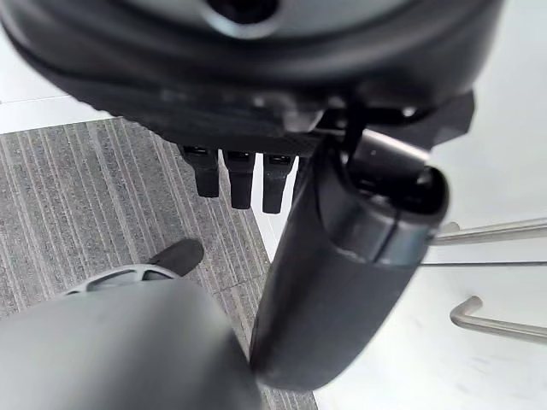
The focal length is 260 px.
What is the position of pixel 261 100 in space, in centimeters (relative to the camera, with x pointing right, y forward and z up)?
(-0.4, 5.0, 2.2)

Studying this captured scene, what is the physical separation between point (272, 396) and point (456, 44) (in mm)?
726

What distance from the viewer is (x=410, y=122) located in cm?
5.2

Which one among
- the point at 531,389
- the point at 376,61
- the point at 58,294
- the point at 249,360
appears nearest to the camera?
the point at 376,61

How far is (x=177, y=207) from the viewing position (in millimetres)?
608

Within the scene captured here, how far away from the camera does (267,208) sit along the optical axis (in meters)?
0.158

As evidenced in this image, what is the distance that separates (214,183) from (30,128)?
65.1cm

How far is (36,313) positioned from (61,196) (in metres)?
0.564

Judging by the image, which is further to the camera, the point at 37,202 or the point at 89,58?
the point at 37,202

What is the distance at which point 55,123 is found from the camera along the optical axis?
55.5cm

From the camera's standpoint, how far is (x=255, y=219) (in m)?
0.664

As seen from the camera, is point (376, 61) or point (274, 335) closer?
point (376, 61)

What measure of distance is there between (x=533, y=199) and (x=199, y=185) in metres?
0.191

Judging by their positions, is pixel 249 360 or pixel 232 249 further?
pixel 232 249

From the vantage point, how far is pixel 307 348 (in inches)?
2.92

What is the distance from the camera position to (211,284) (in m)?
0.609

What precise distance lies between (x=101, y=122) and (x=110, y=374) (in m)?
0.667

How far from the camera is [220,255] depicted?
2.050 ft

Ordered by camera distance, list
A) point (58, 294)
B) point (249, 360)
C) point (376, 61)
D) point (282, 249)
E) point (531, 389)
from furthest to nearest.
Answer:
1. point (58, 294)
2. point (531, 389)
3. point (249, 360)
4. point (282, 249)
5. point (376, 61)

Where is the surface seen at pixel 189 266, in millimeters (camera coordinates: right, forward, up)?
(-210, 570, -114)

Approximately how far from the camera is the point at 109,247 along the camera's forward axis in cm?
55.5

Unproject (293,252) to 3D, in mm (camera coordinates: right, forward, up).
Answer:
(2, 64, -9)

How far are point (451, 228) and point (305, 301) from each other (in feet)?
0.586
